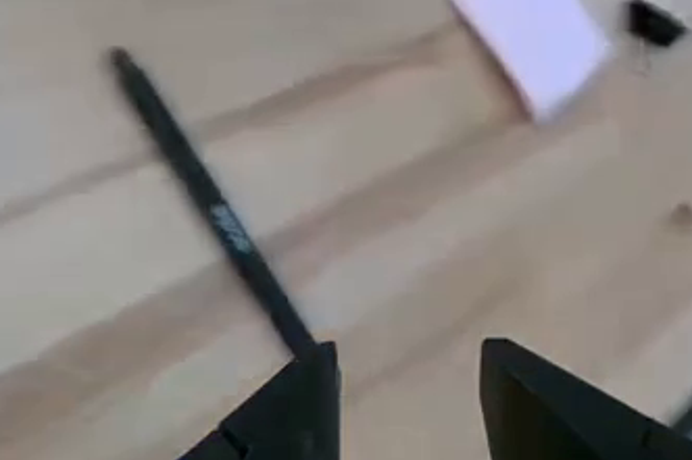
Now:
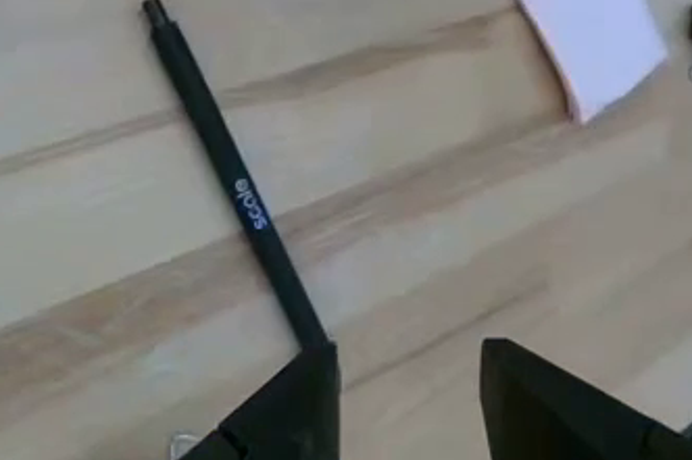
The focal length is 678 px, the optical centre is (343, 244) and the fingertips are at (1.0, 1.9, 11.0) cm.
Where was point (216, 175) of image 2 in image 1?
[195, 205]
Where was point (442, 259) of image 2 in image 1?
[424, 263]
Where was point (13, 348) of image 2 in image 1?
[20, 389]
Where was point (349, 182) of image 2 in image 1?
[324, 198]
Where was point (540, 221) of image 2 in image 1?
[513, 218]
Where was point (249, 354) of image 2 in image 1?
[247, 372]
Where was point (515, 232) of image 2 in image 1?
[491, 230]
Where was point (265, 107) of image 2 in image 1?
[235, 137]
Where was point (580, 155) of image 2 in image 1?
[542, 151]
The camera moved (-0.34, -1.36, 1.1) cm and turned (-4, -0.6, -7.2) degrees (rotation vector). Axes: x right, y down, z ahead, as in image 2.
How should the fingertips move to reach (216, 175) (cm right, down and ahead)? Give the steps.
In image 1: (195, 205)
Lens distortion: small
With the camera's turn undone = (195, 205) rotated by (4, 0.6, 7.2) degrees = (210, 140)
Disparity in y = 140 − 175 = -35 px
Pixels from centre = 140 − 244 = -104 px
Depth = (focal length × move down − pixels from centre × move ahead) / disparity = (678 × (-1.36) − (-104) × 1.1) / (-35) = (-922.08 − (-114.4)) / (-35) = -807.68 / (-35) = 23.1 cm
Right of the camera = (x − centre x) × depth / focal length = (216 − 343) × 23.1 / 678 = -4.3 cm
Down from the camera = (y − centre y) × depth / focal length = (175 − 244) × 23.1 / 678 = -2.4 cm
From the fingertips = (right, down, depth) − fingertips = (-4.3, -2.4, 23.1) − (1.0, 1.9, 11.0) = (-5.3, -4.3, 12.1) cm
Between the fingers? no
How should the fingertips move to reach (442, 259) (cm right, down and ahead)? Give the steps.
In image 1: (424, 263)
Lens distortion: small
With the camera's turn undone = (424, 263) rotated by (4, 0.6, 7.2) degrees = (431, 226)
Disparity in y = 226 − 259 = -33 px
Pixels from centre = 226 − 244 = -18 px
Depth = (focal length × move down − pixels from centre × move ahead) / disparity = (678 × (-1.36) − (-18) × 1.1) / (-33) = (-922.08 − (-19.8)) / (-33) = -902.28 / (-33) = 27.3 cm
Right of the camera = (x − centre x) × depth / focal length = (442 − 343) × 27.3 / 678 = 4.0 cm
Down from the camera = (y − centre y) × depth / focal length = (259 − 244) × 27.3 / 678 = 0.6 cm
From the fingertips = (right, down, depth) − fingertips = (4.0, 0.6, 27.3) − (1.0, 1.9, 11.0) = (3.0, -1.3, 16.3) cm
Between the fingers? no
